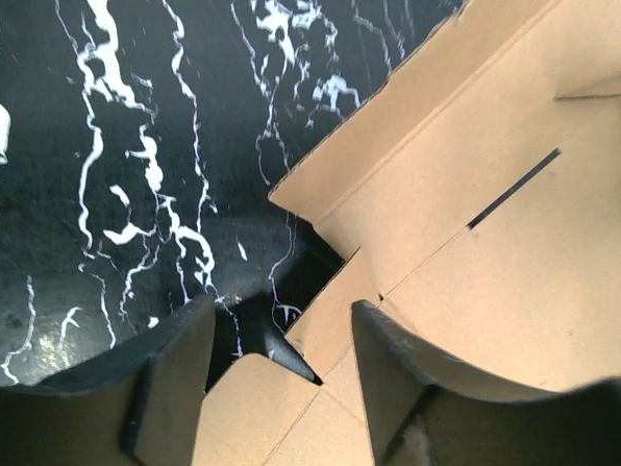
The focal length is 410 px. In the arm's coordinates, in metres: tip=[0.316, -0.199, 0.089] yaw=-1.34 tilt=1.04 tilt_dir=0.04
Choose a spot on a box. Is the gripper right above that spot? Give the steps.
Box: pixel (465, 193)
Going straight down, the gripper lands at: (243, 307)
Gap right in the picture: about 0.104 m
Gap up in the picture: about 0.060 m
Picture right, in the arm's axes = (cos(yaw), sin(yaw)) = (cos(-1.34), sin(-1.34)) = (0.229, -0.973)
Picture up, in the arm's axes = (-sin(yaw), cos(yaw)) = (0.973, 0.229)
Move = gap right * picture right + gap up * picture up = 0.104 * (0.229, -0.973) + 0.060 * (0.973, 0.229) = (0.082, -0.087) m
Goal = tip + move = (0.316, -0.199) + (0.082, -0.087) = (0.398, -0.286) m
Distance to move = sqrt(0.082^2 + (-0.087)^2) = 0.120 m
Lined up (within 0.02 m)? 0.120 >= 0.02, so no
